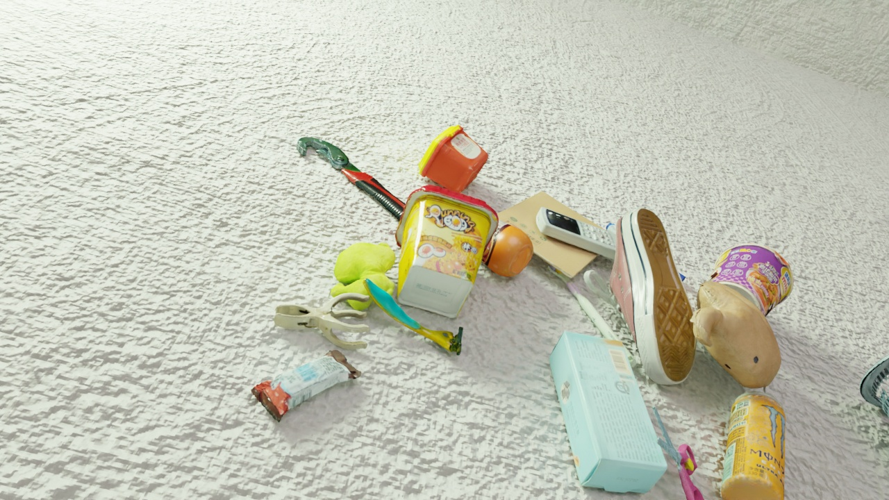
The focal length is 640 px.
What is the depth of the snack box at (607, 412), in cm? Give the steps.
Endpoints: (585, 334), (626, 492)
True size ≈ 17.5 cm
Size in pixels = √((626 − 585)² + (492 − 334)²) = 163 px
Depth = focal length × true size ÷ size in pixels = 640 × 17.5 ÷ 163 = 68.7 cm
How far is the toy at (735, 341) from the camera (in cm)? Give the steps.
Endpoints: (698, 293), (777, 373)
True size ≈ 13.7 cm
Size in pixels = √((777 − 698)² + (373 − 293)²) = 112 px
Depth = focal length × true size ÷ size in pixels = 640 × 13.7 ÷ 112 = 78.3 cm
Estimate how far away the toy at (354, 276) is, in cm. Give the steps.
Endpoints: (362, 242), (362, 310)
True size ≈ 8.0 cm
Size in pixels = 310 − 242 = 68 px
Depth = focal length × true size ÷ size in pixels = 640 × 8.0 ÷ 68 = 75.3 cm
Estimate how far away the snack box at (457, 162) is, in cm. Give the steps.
Endpoints: (463, 128), (429, 178)
True size ≈ 9.4 cm
Size in pixels = √((463 − 429)² + (178 − 128)²) = 60 px
Depth = focal length × true size ÷ size in pixels = 640 × 9.4 ÷ 60 = 100.3 cm
